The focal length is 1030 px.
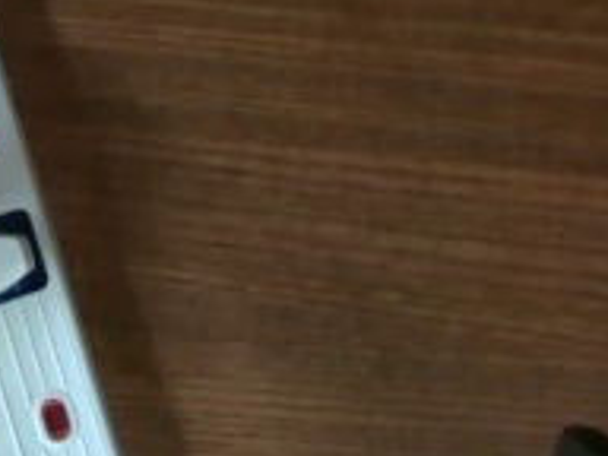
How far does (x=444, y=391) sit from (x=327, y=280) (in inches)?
1.25

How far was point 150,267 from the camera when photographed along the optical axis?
0.692 ft

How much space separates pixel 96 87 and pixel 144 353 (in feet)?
0.180

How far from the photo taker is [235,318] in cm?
21.5

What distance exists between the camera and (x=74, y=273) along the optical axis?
208mm

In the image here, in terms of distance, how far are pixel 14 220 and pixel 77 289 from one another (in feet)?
0.090

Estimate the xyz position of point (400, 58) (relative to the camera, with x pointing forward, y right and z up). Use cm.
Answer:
(21.7, 1.9, 3.5)

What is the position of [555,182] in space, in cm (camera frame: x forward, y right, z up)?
(22.4, 4.9, 1.0)

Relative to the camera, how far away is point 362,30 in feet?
0.708

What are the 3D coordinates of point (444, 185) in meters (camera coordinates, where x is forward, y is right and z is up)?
(0.221, 0.027, 0.009)

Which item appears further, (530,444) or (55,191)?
(530,444)

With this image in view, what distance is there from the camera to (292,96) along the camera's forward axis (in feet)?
0.702

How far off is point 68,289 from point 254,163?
4.7 centimetres

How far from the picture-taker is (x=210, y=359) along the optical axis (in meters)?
0.214

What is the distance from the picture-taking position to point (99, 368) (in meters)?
0.210

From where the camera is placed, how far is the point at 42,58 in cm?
20.4

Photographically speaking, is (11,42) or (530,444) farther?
(530,444)

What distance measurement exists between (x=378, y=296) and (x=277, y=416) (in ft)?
0.104

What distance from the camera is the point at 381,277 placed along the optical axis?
0.219 metres
